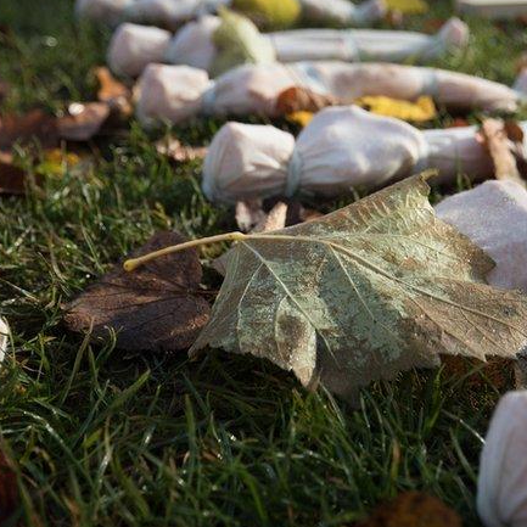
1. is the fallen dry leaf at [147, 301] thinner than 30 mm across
no
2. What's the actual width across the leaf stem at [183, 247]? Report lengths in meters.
0.003 m
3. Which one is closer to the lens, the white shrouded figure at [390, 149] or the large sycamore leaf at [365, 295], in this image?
the large sycamore leaf
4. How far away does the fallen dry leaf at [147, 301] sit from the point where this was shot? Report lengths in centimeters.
58.9 cm
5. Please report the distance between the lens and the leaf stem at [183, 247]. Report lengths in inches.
23.0 in
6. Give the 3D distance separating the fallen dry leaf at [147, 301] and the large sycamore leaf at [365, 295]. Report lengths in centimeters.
12.3 cm
